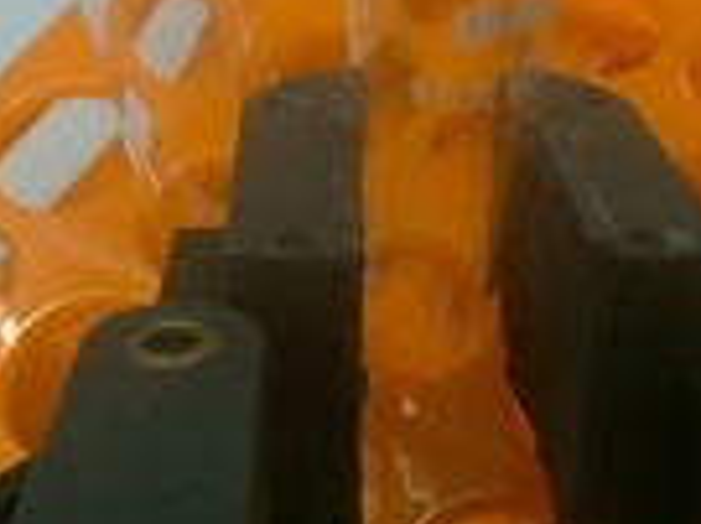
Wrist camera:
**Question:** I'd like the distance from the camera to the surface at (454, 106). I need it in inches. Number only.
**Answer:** 3.3

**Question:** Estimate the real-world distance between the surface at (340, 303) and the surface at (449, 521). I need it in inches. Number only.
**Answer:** 1.0

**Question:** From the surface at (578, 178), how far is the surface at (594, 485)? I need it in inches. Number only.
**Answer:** 0.8

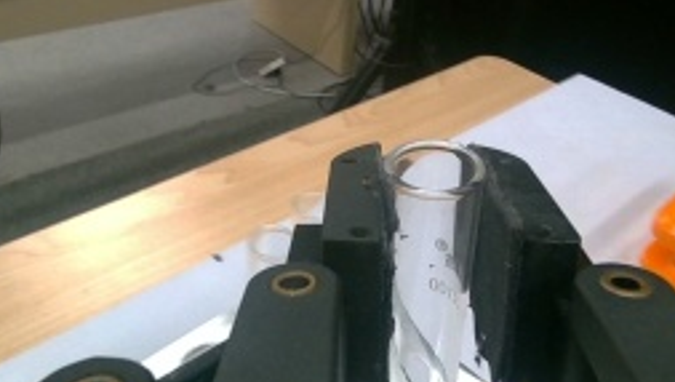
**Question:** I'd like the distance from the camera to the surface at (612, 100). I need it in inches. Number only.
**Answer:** 19.7

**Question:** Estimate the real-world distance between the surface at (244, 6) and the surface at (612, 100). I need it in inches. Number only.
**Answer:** 81.4

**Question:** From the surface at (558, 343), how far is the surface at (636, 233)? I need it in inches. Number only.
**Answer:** 12.8

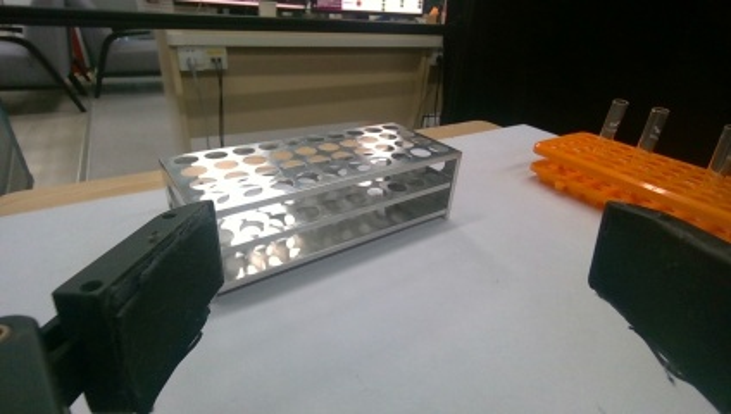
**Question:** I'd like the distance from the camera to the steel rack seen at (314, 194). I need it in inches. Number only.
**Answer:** 10.8

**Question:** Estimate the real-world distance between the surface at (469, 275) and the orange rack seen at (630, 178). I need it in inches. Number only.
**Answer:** 9.0

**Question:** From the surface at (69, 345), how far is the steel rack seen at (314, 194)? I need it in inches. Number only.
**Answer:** 8.7

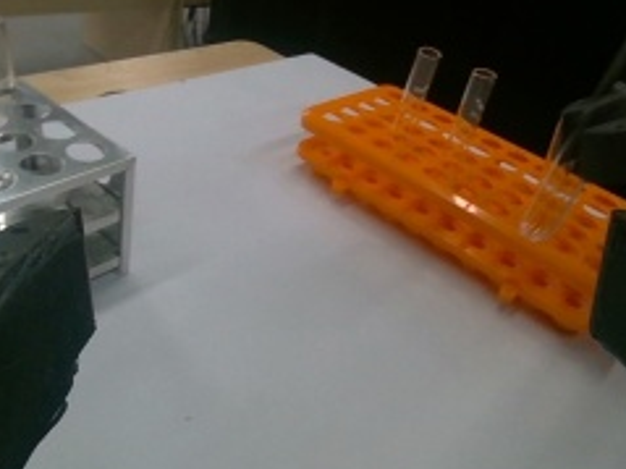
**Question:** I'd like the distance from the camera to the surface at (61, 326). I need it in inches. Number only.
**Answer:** 3.2

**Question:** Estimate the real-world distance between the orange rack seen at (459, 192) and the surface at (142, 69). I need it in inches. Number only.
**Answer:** 14.7

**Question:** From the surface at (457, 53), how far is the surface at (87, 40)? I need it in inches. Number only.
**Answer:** 62.5

